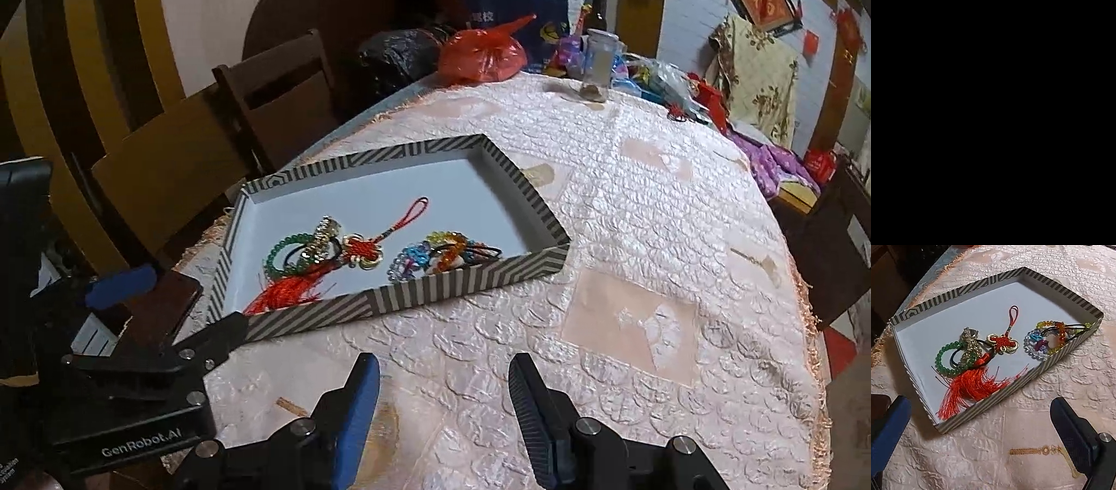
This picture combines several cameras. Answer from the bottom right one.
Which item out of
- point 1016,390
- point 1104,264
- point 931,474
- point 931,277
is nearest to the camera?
point 931,474

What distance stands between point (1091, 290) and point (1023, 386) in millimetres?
346

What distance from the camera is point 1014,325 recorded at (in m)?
0.32

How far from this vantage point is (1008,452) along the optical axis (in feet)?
0.64

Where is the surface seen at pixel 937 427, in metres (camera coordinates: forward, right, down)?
(0.183, -0.059, 0.066)

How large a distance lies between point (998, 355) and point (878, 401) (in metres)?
0.19

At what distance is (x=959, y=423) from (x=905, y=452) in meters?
0.08

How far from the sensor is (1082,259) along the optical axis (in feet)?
1.78

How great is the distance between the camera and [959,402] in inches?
9.17

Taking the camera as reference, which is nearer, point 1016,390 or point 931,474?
point 931,474

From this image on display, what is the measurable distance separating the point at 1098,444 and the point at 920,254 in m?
0.96

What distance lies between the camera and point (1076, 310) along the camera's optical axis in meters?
0.33

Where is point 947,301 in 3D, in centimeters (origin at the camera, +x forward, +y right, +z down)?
(34.1, -9.2, -13.1)

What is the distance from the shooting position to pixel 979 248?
575 mm

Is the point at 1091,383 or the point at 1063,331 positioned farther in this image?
the point at 1063,331

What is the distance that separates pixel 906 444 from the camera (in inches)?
7.74

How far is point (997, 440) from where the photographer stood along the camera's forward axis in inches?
8.09

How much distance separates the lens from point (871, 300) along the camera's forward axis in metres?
0.58

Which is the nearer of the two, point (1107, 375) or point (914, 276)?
point (1107, 375)

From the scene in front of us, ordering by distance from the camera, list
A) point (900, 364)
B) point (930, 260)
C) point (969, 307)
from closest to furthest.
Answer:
1. point (900, 364)
2. point (969, 307)
3. point (930, 260)

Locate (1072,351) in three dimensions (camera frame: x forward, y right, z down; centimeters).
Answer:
(28.2, 13.0, -2.5)

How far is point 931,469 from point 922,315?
274 mm

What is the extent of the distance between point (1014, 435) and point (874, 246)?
36.44 inches
